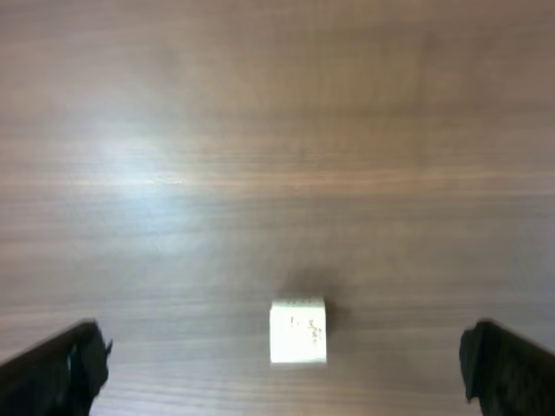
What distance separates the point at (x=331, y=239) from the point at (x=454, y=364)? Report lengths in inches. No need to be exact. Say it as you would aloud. four inches
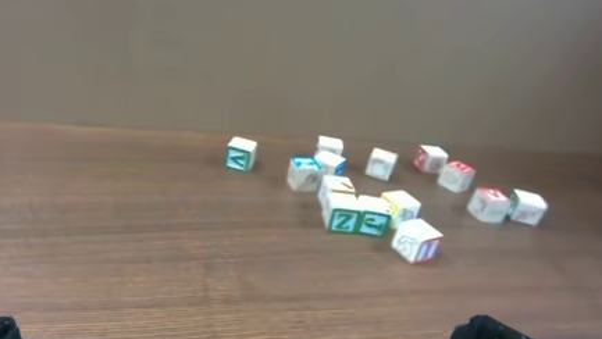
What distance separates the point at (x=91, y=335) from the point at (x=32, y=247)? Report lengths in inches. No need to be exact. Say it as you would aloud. four inches
